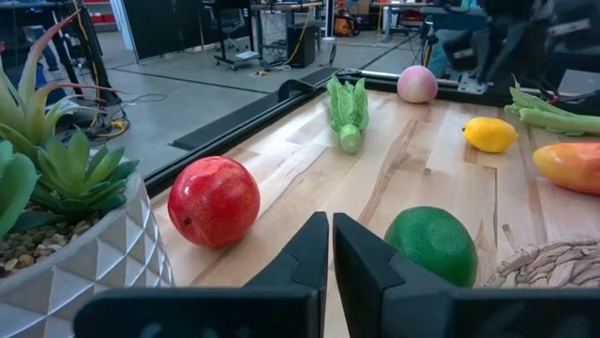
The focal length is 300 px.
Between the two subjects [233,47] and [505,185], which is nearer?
[505,185]

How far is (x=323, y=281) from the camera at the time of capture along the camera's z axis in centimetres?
6.7

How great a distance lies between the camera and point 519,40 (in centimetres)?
39.9

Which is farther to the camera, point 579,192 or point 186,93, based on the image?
point 186,93

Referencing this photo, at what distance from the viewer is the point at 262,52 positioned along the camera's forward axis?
4.922 m

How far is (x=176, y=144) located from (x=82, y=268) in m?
2.530

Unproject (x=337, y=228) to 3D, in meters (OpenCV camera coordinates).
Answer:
(0.011, 0.017, 0.092)

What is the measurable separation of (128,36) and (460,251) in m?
5.925

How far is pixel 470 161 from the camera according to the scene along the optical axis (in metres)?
0.433

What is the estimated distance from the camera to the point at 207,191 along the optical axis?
0.827ft

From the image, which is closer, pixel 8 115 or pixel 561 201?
pixel 8 115

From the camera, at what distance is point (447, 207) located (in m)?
0.341

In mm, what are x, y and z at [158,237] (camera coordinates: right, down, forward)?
(-101, 45, 212)

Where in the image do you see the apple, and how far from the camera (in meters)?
[215, 199], 0.252 meters

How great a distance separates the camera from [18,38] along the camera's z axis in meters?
2.366

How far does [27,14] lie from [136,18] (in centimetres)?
261.7

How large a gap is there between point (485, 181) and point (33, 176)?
437 mm

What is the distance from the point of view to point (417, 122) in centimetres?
55.9

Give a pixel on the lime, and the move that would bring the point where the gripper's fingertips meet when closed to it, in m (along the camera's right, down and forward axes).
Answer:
[431, 245], offset (0.079, 0.031, 0.099)
